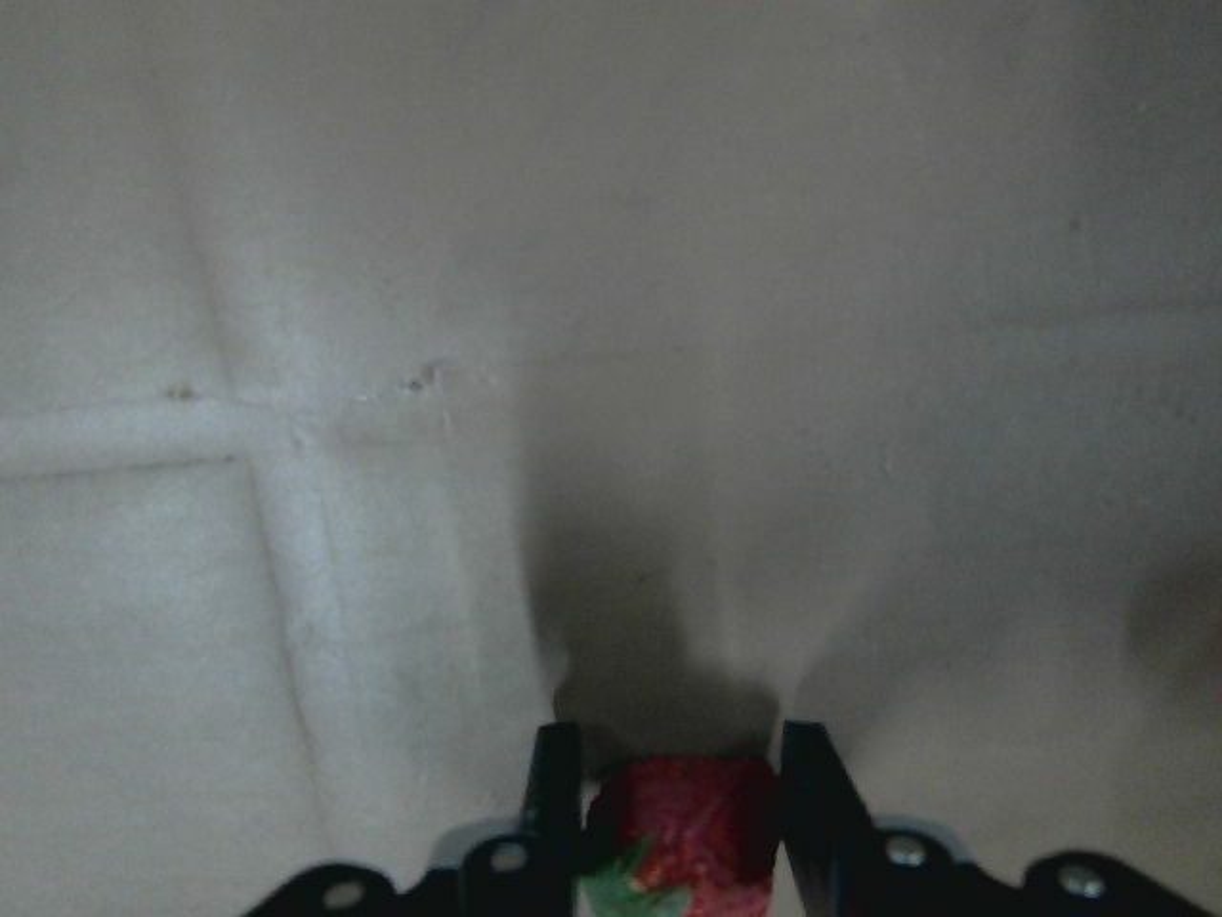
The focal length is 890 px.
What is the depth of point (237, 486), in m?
0.140
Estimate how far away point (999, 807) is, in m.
0.164
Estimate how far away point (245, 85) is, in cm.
12.2
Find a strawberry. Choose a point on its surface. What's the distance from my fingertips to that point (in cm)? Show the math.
Where the fingertips would meet: pixel (681, 780), depth ~ 16.0 cm
Strawberry: pixel (684, 830), depth ~ 13.3 cm
Forward = object depth - fingertip depth = 13.3 - 16.0 = -2.7 cm
Right of the fingertips ~ -0.2 cm
Down from the fingertips ~ -0.2 cm
Distance = sqrt(forward**2 + right**2 + down**2) = sqrt((-2.7)**2 + (-0.2)**2 + (-0.2)**2) = 2.7 cm
